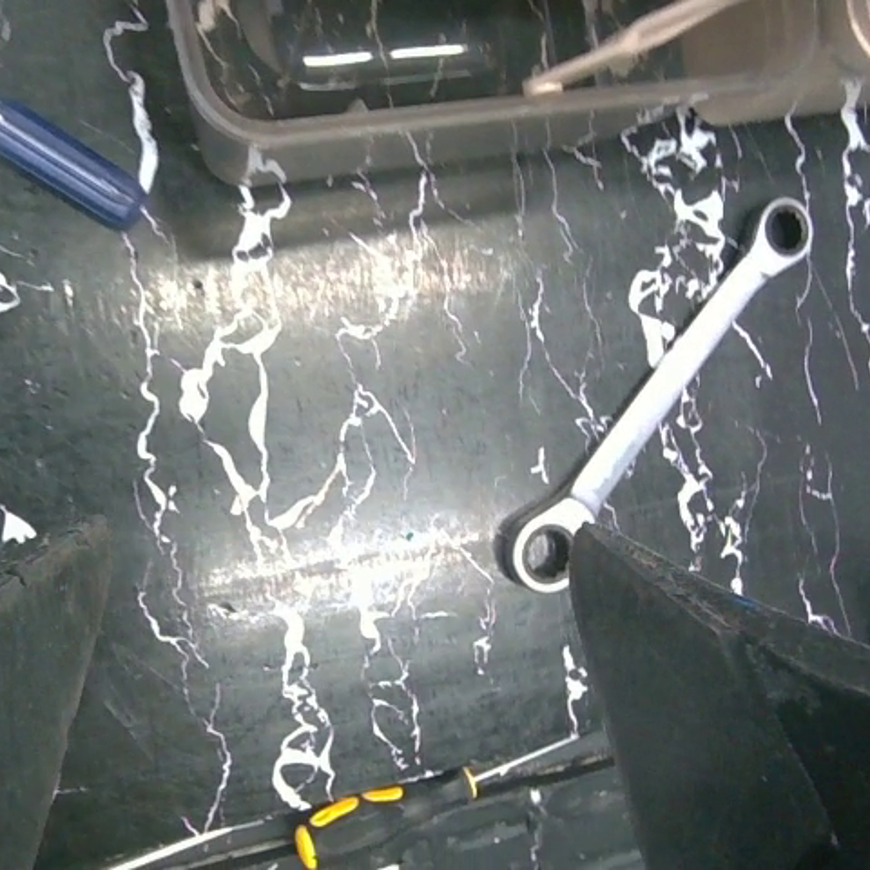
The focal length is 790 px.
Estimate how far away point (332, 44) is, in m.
0.33
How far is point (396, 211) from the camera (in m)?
0.34
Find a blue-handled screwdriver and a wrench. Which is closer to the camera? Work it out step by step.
Blue-handled screwdriver: at (44, 153), depth ≈ 29.1 cm
Wrench: at (782, 227), depth ≈ 38.9 cm
Compare the depths: 29.1 < 38.9
Closer: blue-handled screwdriver
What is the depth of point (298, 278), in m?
0.33
